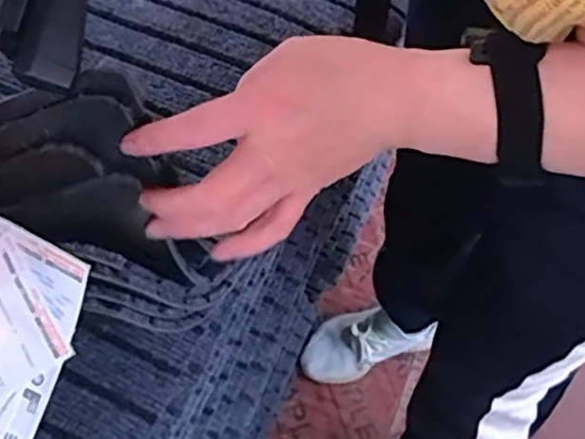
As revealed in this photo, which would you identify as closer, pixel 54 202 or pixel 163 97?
pixel 54 202

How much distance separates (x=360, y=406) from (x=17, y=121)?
0.914 metres

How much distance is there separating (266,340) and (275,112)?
0.376m

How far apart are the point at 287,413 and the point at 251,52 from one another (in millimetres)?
764

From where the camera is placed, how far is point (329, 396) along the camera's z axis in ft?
3.851

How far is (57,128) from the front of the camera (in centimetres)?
37.0

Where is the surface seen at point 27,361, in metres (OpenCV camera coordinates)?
(-0.141, 0.075, 0.360)

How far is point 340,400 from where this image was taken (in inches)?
46.00

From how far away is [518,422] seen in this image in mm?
730

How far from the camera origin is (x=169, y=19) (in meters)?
0.555

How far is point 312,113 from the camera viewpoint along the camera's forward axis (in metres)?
0.350

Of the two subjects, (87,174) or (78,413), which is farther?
(78,413)

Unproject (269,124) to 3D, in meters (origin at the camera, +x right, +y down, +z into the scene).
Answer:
(-0.012, -0.049, 0.344)

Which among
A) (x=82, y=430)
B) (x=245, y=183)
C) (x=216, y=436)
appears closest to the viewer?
(x=245, y=183)

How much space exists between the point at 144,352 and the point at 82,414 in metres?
0.057

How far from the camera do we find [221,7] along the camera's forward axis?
0.566 meters

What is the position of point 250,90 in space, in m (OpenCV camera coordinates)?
(-0.022, -0.068, 0.348)

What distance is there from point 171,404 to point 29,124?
21.8cm

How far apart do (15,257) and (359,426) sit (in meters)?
0.885

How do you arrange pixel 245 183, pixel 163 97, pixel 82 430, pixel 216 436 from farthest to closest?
pixel 216 436
pixel 163 97
pixel 82 430
pixel 245 183

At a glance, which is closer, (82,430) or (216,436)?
(82,430)

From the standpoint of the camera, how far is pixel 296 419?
1.151 m

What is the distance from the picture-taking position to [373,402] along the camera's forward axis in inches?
45.94
